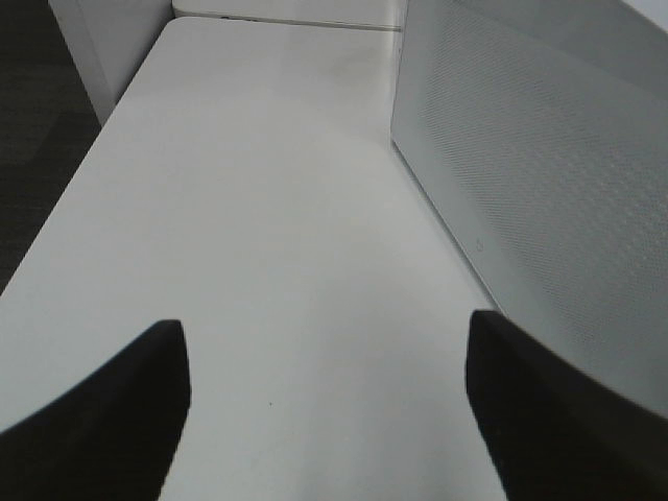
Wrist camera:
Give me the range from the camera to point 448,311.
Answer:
16.4 inches.
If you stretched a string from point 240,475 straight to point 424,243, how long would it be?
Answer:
9.5 inches.
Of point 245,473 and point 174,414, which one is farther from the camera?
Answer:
Point 245,473.
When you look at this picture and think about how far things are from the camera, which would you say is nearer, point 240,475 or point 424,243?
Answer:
Point 240,475.
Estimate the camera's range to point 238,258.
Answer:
17.8 inches.
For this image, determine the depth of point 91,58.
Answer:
21.9 inches.
